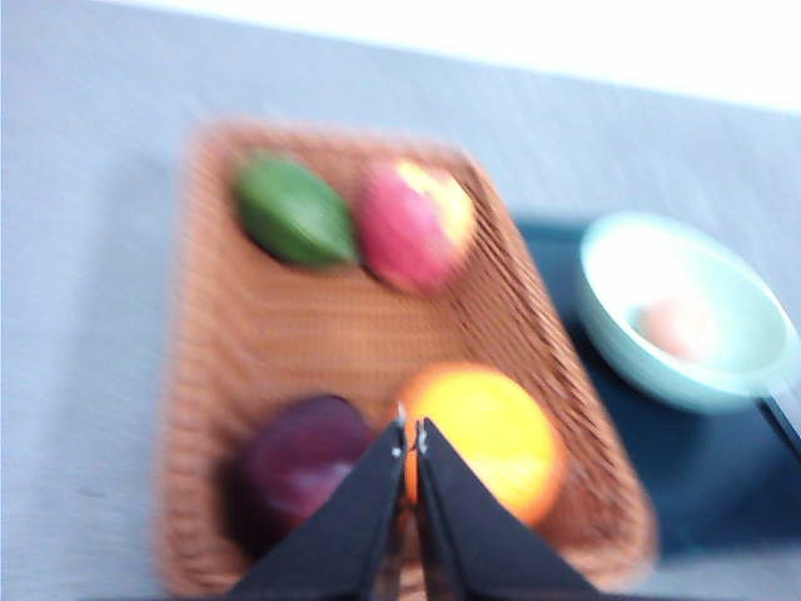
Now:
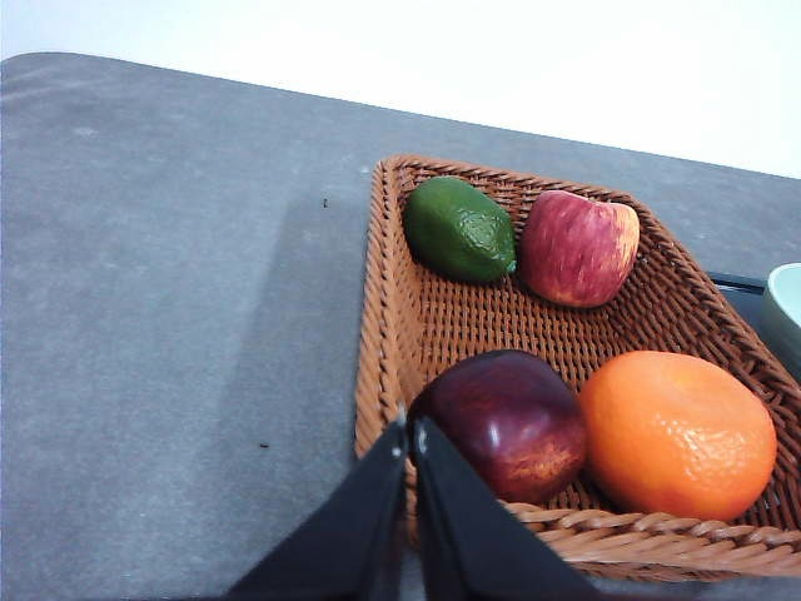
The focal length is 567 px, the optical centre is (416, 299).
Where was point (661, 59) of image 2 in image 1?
out of view
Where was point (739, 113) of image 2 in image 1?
[609, 23]
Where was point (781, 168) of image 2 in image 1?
[650, 78]
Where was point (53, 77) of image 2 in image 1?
out of view
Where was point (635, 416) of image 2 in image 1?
hidden
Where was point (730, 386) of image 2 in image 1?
[518, 409]
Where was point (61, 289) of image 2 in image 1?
out of view
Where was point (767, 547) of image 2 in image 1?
hidden
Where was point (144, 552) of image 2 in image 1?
out of view
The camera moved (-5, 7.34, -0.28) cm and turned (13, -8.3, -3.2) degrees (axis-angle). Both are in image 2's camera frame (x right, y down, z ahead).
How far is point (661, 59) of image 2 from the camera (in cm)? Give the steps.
In image 1: out of view, so can't triangulate
Depth by eye ~ 67.5 cm
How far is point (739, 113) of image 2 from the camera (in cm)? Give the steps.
In image 1: (609, 23)
Lens distortion: small
Corrected for the turn = (609, 23) rotated by (-13, 8.3, 3.2) degrees = (698, 170)
Parallax in y = 170 - 113 = 57 px
Pixels from centre = 170 - 299 = -129 px
Depth = (focal length * move down - pixels from centre * move ahead) / parallax = (567 * 7.34 - (-129) * (-0.28)) / 57 = (4161.78 - 36.12) / 57 = 4125.66 / 57 = 72.4 cm
